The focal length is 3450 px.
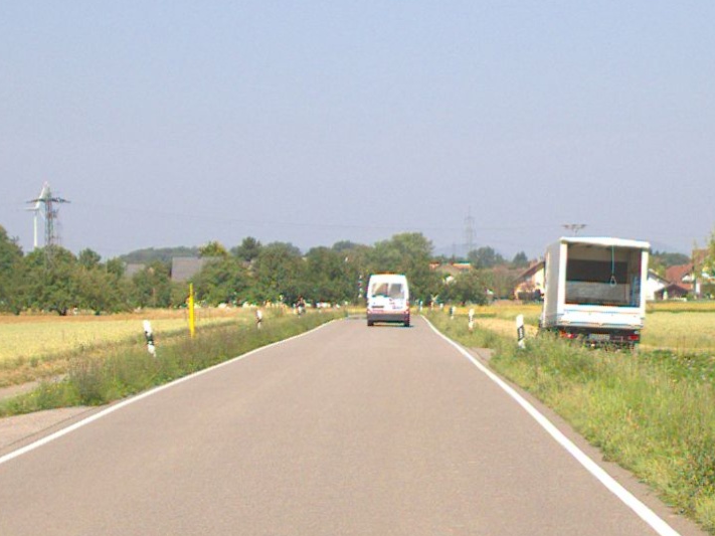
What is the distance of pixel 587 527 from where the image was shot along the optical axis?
22.0 metres

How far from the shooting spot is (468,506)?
78.7ft

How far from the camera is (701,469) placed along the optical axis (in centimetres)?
2702

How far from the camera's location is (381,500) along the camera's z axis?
2474 cm

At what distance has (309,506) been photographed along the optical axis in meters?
23.9

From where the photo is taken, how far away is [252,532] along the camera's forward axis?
70.0 feet

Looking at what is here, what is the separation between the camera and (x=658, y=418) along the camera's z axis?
116 ft

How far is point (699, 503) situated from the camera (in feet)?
79.5

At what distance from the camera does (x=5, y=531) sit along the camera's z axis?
2255cm
